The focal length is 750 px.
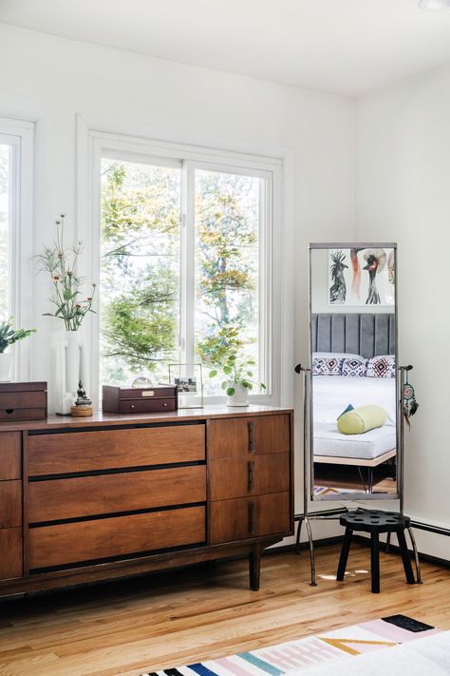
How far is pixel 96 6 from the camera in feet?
10.9

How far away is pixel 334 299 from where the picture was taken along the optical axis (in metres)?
3.95

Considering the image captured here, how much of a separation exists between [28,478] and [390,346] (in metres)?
1.99

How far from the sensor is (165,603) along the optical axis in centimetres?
346

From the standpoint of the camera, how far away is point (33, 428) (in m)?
3.05

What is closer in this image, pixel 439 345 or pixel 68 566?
pixel 68 566

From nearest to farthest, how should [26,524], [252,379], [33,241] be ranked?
[26,524]
[33,241]
[252,379]

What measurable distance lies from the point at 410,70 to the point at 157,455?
8.40 feet

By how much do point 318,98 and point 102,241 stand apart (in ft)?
5.46

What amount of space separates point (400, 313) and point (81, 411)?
6.64ft

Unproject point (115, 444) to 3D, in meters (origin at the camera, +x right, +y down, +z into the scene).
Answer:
(-0.47, 0.46, 3.25)

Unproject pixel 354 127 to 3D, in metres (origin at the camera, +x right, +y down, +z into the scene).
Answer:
(0.81, -1.31, 4.69)

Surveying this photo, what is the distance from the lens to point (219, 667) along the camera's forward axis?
2.76m

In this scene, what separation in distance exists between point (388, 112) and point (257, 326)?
1.49 meters

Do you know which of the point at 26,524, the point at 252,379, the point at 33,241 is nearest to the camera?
the point at 26,524

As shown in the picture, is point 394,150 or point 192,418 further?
point 394,150

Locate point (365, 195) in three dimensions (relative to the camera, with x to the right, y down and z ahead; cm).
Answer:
(87, -88, 464)

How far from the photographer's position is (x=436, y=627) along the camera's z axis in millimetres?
3141

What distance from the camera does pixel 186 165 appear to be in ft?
13.5

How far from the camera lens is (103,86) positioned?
3.77 m

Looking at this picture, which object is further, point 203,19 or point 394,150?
point 394,150

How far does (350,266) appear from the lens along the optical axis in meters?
3.98

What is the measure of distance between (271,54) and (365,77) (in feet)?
2.27
